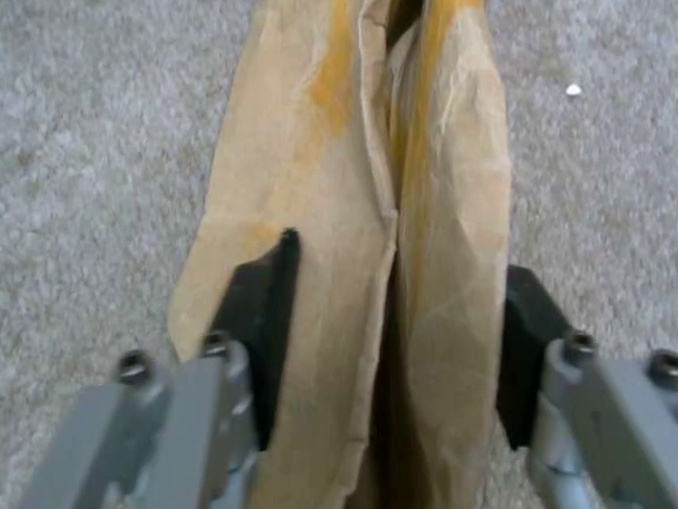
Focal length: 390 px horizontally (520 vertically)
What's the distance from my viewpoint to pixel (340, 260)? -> 13.8 cm
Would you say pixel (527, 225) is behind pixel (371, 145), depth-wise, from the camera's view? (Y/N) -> Y
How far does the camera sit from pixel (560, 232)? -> 17.8 cm
